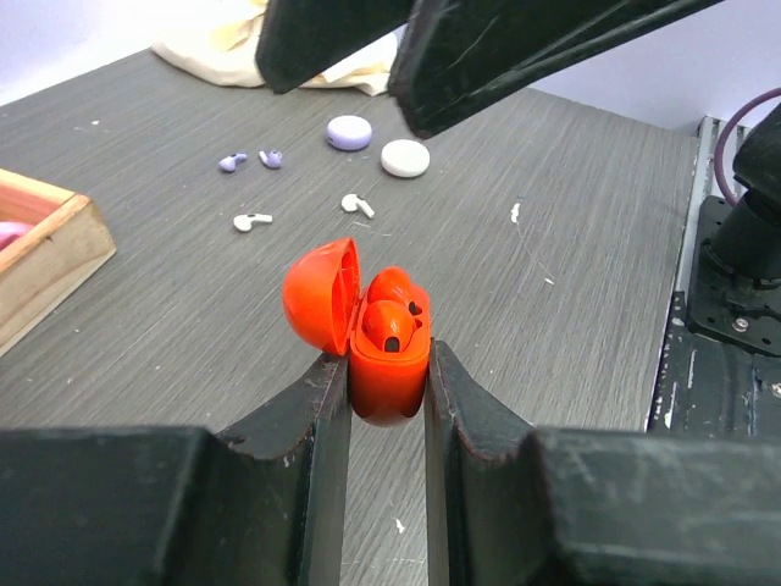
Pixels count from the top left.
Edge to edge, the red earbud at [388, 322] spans 0.013 m.
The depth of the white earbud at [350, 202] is 0.440 m.
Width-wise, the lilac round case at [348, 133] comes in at 0.046 m.
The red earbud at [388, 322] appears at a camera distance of 0.118 m.
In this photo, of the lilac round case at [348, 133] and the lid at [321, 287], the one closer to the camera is the lid.
